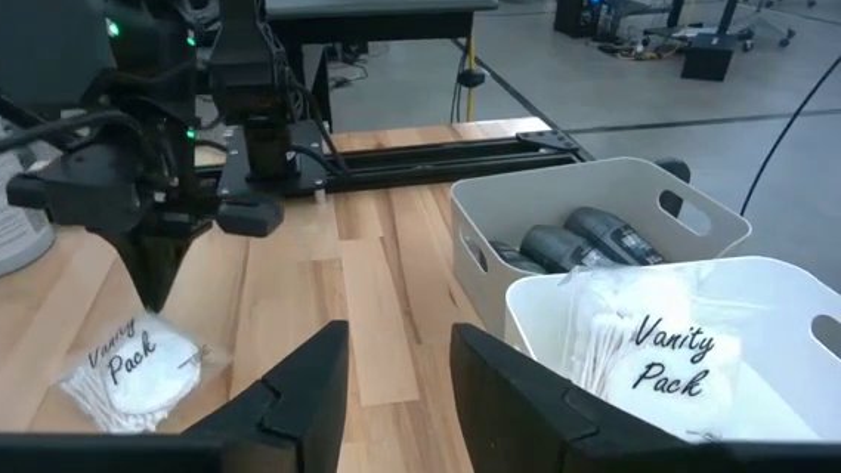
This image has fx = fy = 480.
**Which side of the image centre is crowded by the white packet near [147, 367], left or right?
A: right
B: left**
B

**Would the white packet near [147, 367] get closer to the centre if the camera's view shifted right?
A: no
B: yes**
A

